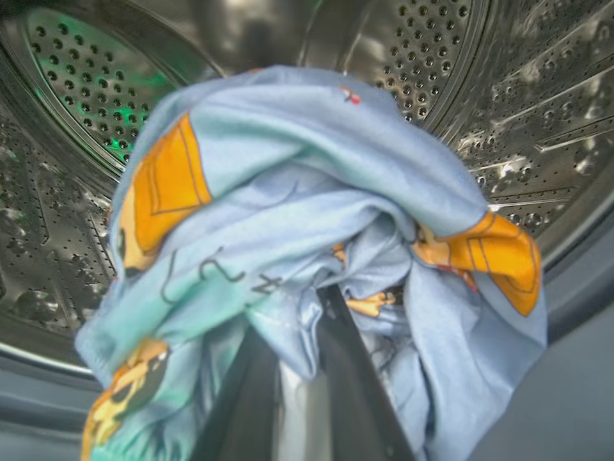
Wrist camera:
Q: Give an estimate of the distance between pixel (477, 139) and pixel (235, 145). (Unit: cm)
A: 33.9 centimetres
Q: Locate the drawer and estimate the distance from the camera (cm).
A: not visible
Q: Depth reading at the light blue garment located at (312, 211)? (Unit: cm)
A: 7.2 centimetres
